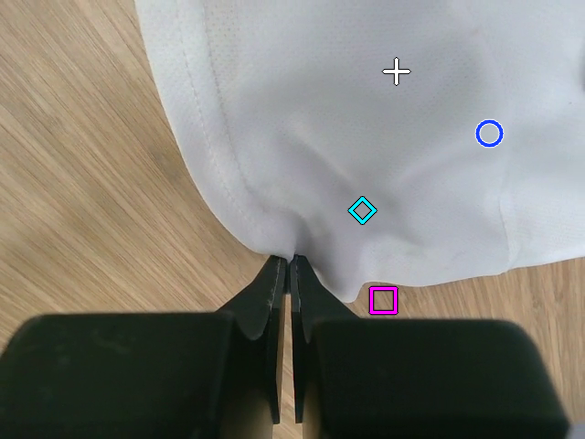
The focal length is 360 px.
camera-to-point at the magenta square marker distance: 17.9 cm
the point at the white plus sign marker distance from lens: 11.8 cm
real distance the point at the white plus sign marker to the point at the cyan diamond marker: 5.4 cm
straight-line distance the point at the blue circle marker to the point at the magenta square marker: 9.1 cm
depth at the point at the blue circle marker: 13.3 cm
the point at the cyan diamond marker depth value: 14.7 cm
